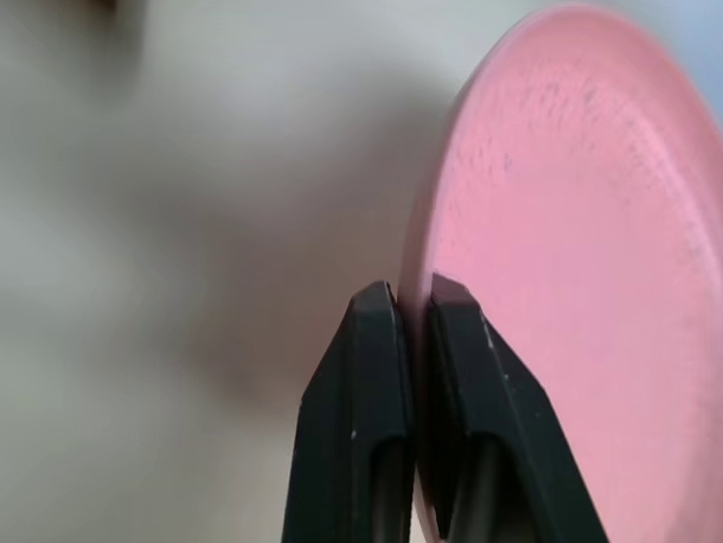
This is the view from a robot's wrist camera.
What distance is the pink plate at (575, 243) from the camera at (m)? A rough figure will do. Tell me briefly.

The pink plate at (575, 243) sits about 0.15 m away.

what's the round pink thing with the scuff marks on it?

it looks like a pink plate.

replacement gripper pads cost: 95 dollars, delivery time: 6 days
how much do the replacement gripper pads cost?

the replacement gripper pads cost 95 dollars.

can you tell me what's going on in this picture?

a black two-fingered gripper is pinching the rim of a round pink dish, with a blurry pale surface behind it.

Please tell me whether the point at (513, 213) or the point at (722, 350) is farther from the camera. Tell me briefly.

That's the point at (722, 350).

How far from the point at (720, 250) is the pink plate at (575, 243) (m)? A rough figure will do. Tell me briefly.

Straight line: 0.10 m.

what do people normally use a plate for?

serving and eating food

